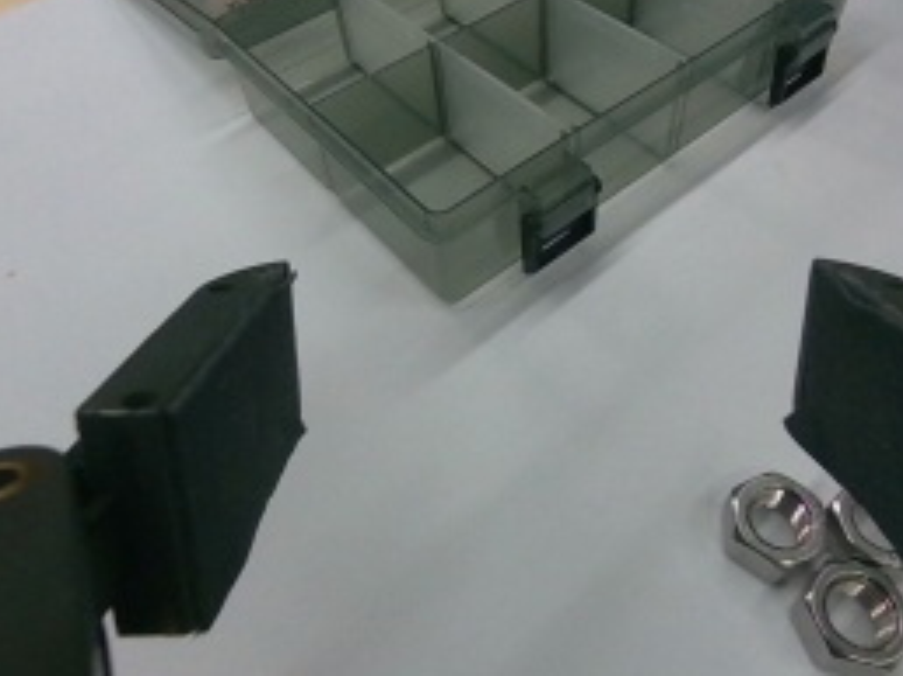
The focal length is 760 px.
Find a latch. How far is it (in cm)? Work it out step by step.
Location: (558, 201)
Opposite edges: (523, 236), (601, 183)
Apparent span = √((601 − 523)² + (236 − 183)²) = 94 px
Physical span ≈ 2.8 cm
Depth = focal length × physical span / apparent span = 760 × 2.8 / 94 = 22.6 cm
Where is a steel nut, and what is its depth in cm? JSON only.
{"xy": [852, 614], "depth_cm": 16.7}
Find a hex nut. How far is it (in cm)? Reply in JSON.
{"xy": [859, 544], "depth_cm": 16.6}
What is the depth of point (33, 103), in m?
0.302
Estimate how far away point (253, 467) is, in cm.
8.3
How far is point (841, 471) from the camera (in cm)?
9.3
